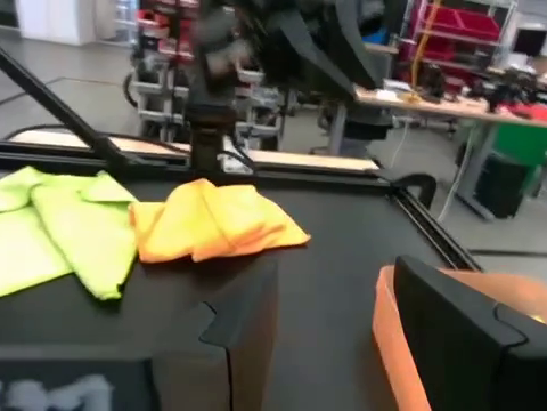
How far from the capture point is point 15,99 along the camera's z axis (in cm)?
333.8

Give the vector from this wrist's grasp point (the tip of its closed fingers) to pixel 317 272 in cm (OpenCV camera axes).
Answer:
(3.6, 6.3, 34.6)

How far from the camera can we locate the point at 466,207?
266.1 cm

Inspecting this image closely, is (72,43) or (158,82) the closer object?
(158,82)

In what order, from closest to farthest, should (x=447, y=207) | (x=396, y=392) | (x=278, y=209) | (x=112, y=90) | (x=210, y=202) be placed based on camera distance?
(x=396, y=392), (x=210, y=202), (x=278, y=209), (x=447, y=207), (x=112, y=90)

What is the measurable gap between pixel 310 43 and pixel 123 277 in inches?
11.51

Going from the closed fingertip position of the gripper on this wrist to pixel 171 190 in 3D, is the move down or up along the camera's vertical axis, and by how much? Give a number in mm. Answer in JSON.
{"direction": "up", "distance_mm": 44}

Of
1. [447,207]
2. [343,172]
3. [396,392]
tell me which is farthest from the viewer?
[447,207]

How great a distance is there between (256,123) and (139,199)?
5.704ft

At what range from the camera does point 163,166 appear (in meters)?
0.631

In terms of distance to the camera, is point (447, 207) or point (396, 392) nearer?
point (396, 392)

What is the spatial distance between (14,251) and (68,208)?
8.7 cm

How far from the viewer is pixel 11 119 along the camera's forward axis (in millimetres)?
2925

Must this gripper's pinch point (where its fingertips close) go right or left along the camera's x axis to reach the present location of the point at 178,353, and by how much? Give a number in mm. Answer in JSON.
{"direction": "left", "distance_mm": 29}

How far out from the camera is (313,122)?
12.050 feet

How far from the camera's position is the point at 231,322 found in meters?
0.066

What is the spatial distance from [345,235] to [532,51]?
4.320 m

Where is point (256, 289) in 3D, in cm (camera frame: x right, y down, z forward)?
(-0.3, 1.8, 8.0)

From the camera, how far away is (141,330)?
34.8 cm

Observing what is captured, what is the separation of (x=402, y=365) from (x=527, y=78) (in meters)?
2.596

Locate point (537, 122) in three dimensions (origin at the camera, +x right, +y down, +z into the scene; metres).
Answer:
(1.620, -0.509, 2.139)

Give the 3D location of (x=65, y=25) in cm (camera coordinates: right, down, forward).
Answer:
(-253.9, -220.3, 469.9)

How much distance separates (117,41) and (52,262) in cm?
562.2

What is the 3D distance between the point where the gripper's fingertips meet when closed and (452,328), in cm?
4.2

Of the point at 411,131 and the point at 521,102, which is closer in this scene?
the point at 521,102

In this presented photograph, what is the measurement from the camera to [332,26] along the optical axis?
0.933 ft

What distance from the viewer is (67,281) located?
0.392 m
